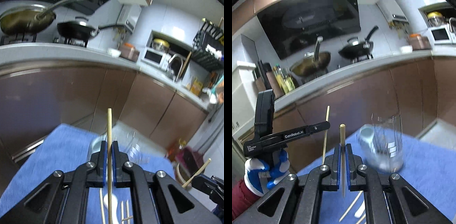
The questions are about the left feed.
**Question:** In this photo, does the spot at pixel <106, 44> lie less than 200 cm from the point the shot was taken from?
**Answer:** yes

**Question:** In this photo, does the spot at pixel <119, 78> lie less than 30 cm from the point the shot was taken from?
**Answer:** no

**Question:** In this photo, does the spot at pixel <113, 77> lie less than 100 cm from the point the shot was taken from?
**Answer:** yes

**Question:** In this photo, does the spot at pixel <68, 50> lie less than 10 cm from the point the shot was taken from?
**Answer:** no

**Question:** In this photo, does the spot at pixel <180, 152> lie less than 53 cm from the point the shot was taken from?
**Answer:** no

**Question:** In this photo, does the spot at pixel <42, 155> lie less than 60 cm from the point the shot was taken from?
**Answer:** yes

